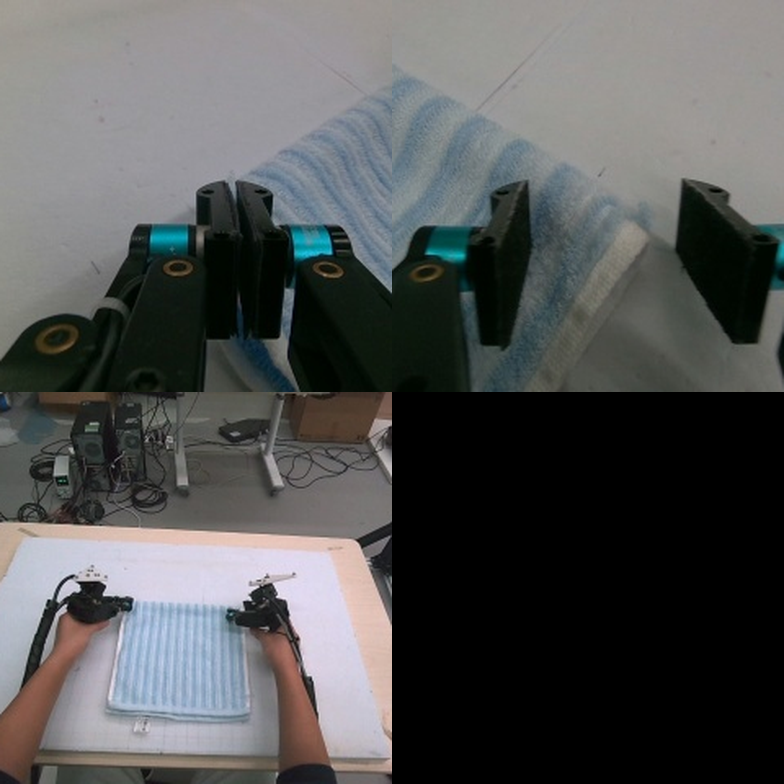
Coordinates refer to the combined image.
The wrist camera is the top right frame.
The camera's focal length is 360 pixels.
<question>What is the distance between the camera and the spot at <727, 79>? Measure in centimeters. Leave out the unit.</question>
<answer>13.8</answer>
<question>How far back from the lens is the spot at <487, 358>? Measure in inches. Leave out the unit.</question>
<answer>3.2</answer>
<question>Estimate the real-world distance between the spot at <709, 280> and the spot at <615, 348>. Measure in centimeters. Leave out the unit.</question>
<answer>3.6</answer>
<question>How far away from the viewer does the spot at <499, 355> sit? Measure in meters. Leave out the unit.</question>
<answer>0.082</answer>
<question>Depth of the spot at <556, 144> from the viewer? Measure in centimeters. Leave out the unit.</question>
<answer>13.1</answer>
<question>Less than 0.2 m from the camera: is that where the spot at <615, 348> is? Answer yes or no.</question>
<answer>yes</answer>
